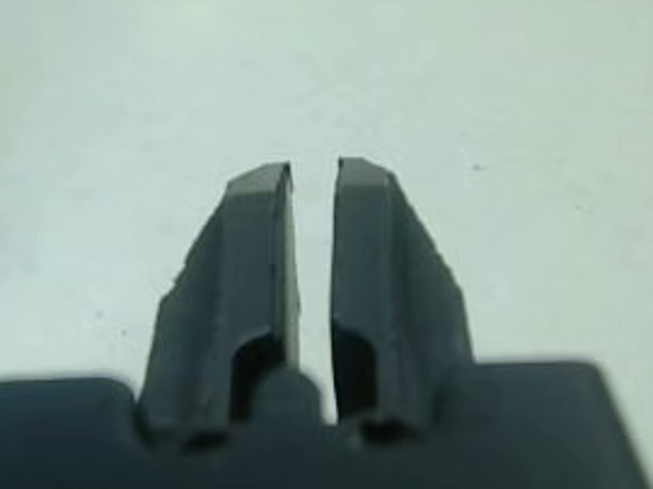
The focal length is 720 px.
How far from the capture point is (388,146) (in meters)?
0.261

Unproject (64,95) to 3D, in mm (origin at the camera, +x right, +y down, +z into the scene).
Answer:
(-90, -51, 241)

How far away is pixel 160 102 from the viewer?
0.824 ft

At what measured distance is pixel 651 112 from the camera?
1.087 feet

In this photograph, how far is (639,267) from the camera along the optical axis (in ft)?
0.787

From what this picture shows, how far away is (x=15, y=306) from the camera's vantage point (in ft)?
0.566

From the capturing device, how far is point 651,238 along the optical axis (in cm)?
25.4

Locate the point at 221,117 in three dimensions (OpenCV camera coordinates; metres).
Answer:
(-0.037, -0.045, 0.252)

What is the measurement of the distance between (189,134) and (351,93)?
7.6 cm

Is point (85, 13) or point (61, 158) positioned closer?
point (61, 158)

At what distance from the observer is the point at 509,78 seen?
325 millimetres

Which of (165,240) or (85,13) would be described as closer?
(165,240)

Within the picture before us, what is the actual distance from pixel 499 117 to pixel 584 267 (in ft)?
0.287

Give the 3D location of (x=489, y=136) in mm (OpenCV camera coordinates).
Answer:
(64, -42, 282)

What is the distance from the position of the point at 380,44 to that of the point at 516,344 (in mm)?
172

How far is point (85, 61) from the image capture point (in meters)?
0.261

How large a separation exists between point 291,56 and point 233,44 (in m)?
0.025

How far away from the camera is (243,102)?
263 millimetres

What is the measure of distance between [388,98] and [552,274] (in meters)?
0.102

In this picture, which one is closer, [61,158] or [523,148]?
[61,158]

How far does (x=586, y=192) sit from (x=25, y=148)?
196mm
